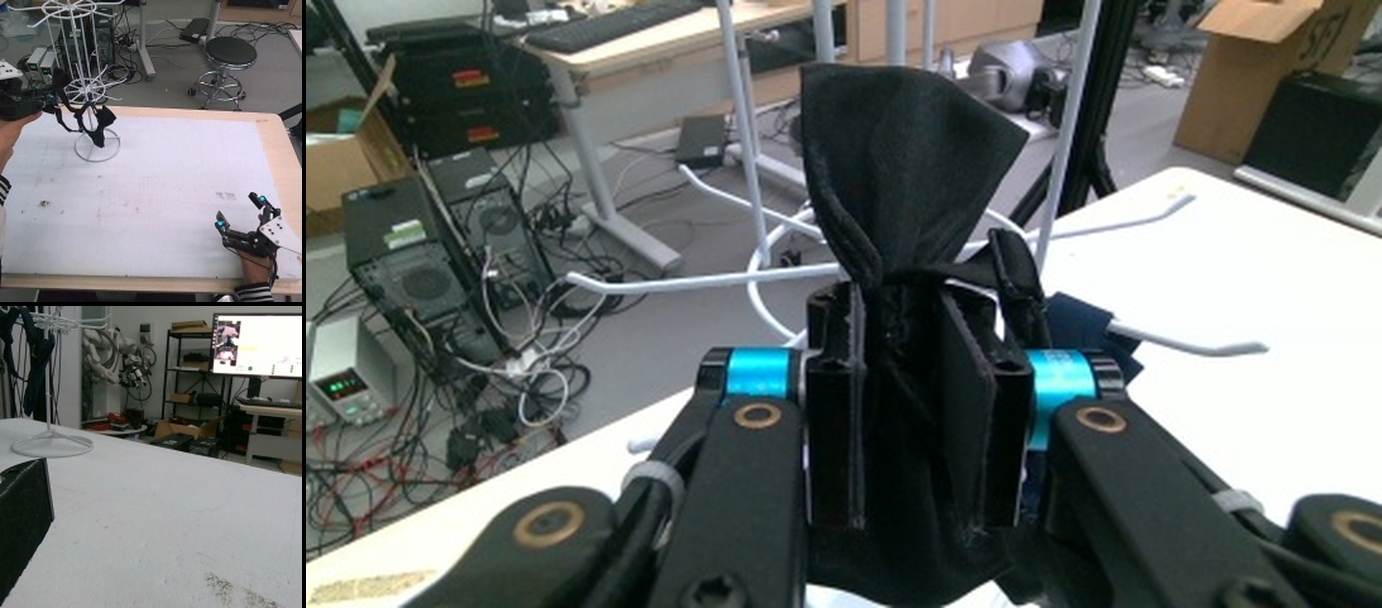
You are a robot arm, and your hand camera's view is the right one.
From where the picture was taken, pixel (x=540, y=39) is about 117.0 centimeters away.
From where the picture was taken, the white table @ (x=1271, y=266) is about 51.0 centimeters away.
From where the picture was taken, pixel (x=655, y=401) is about 125.8 centimeters away.
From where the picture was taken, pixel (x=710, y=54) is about 172.1 centimeters away.
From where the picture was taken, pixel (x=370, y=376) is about 123.8 centimeters away.
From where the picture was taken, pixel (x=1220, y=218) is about 57.6 centimeters away.
